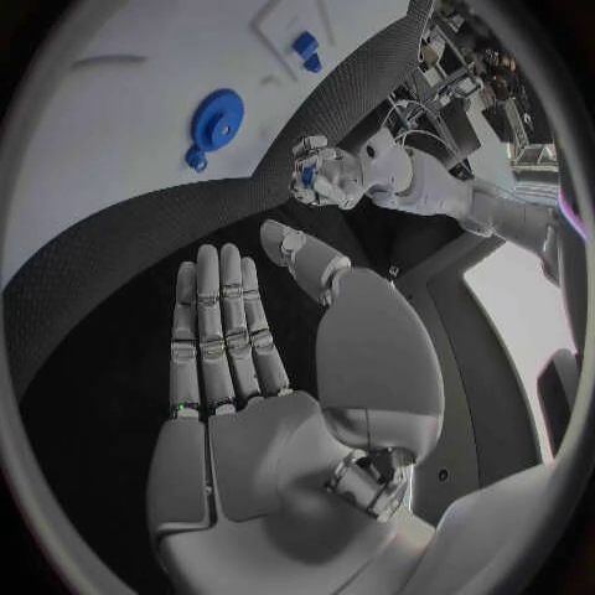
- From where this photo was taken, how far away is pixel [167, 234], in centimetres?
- 22.1 centimetres
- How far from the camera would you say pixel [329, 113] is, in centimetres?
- 29.1 centimetres
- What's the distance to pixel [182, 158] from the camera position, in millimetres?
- 137 millimetres
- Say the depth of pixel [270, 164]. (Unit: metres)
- 0.325 metres
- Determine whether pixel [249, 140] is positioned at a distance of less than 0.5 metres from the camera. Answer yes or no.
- Yes
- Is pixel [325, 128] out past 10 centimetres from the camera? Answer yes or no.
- Yes
